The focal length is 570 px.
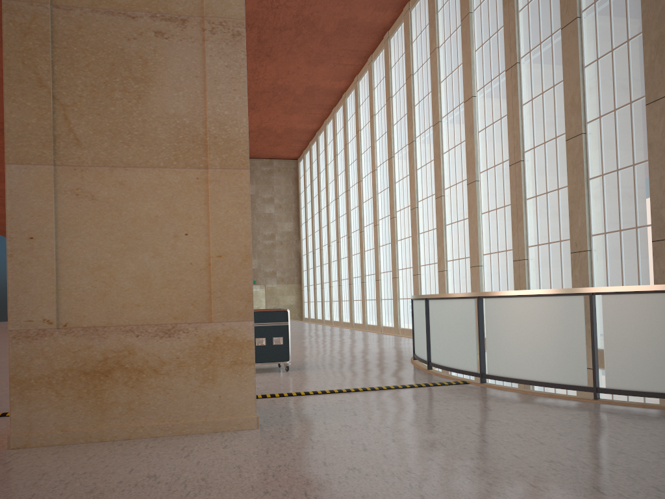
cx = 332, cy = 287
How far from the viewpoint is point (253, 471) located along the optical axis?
5.78m

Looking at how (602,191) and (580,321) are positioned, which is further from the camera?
(602,191)

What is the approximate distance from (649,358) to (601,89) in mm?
10975

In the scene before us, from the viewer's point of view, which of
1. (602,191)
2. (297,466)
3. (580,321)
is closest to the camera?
(297,466)

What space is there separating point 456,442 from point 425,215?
23438 millimetres

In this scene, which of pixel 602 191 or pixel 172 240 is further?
pixel 602 191

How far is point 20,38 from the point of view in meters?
7.23

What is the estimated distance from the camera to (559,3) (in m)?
18.3

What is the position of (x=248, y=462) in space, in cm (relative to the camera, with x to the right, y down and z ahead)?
(-90, 186, 612)

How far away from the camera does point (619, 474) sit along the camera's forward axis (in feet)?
17.4

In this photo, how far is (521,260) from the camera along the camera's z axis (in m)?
20.5

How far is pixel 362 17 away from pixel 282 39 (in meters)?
5.24

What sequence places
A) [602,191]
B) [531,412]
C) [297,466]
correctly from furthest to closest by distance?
1. [602,191]
2. [531,412]
3. [297,466]

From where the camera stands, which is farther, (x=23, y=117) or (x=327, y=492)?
(x=23, y=117)

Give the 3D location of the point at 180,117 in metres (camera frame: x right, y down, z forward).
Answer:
(-2.03, -2.27, 7.68)

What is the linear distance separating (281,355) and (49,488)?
8743mm

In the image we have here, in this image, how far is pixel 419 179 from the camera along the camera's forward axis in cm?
2988

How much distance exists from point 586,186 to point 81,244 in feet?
48.3

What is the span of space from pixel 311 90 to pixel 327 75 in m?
2.97

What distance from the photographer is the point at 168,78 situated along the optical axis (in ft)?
25.1

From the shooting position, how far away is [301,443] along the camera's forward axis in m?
6.86

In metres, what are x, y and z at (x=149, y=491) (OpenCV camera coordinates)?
(-1.68, 1.87, 5.25)

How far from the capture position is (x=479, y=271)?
2351cm
